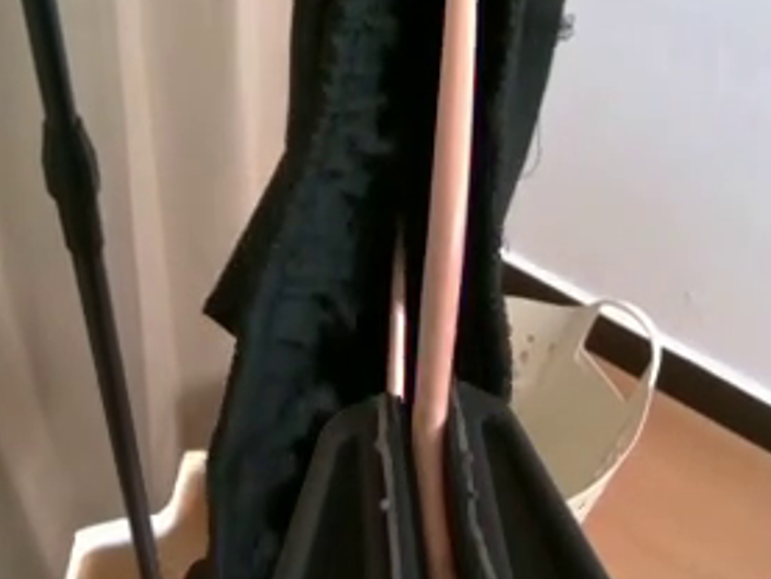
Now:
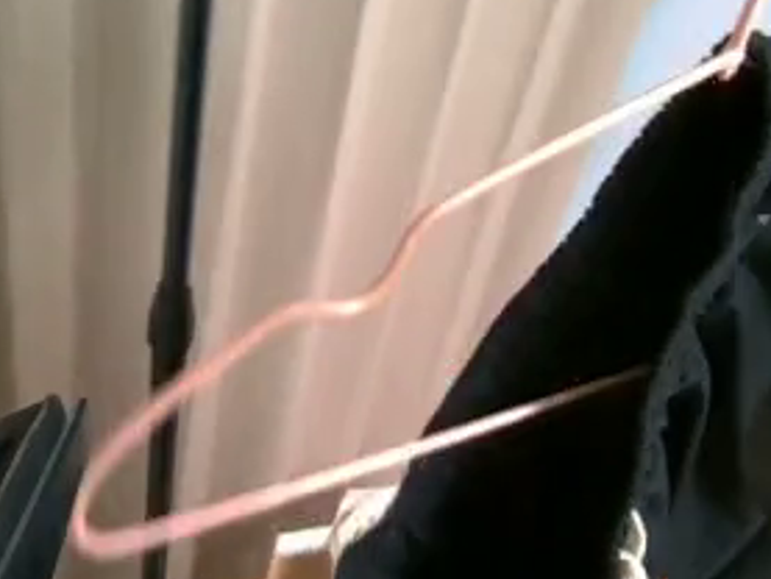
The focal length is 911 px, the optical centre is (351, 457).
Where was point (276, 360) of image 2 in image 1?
[220, 200]
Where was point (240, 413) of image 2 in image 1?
[194, 265]
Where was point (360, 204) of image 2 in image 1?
[276, 4]
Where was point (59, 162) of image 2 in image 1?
out of view
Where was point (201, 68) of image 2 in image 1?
out of view
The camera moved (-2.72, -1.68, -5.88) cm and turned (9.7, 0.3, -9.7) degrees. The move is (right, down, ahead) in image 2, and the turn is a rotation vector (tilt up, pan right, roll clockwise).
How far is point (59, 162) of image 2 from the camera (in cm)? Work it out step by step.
Match in image 1: out of view, so can't triangulate
Depth by eye ≈ 81.1 cm
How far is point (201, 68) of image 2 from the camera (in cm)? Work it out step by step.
Match in image 1: out of view, so can't triangulate
Depth by eye ≈ 52.8 cm
